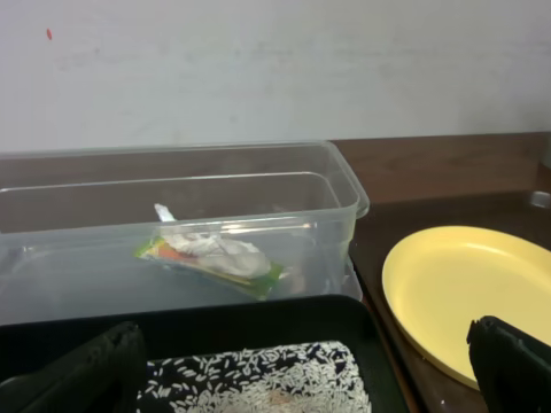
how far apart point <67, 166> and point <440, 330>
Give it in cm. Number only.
34.5
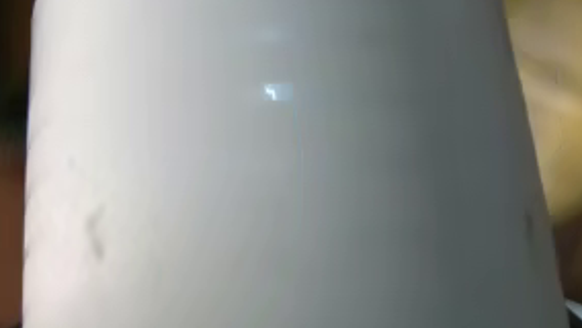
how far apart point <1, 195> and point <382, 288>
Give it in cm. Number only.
65.5
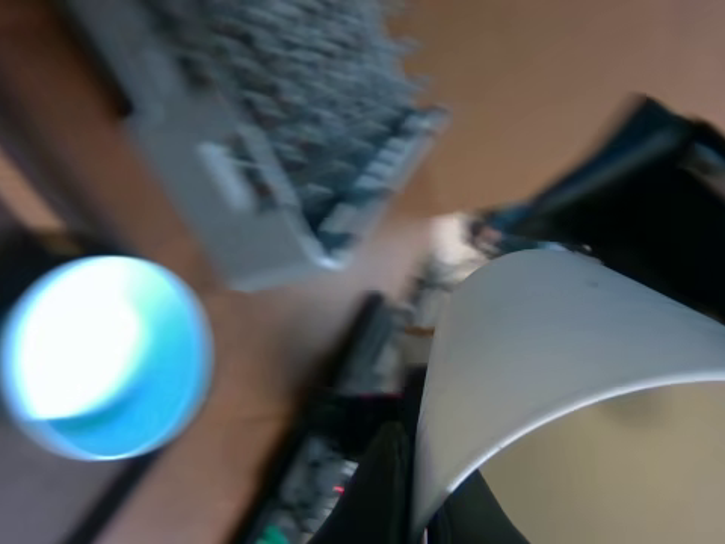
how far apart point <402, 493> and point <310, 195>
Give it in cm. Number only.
50.0
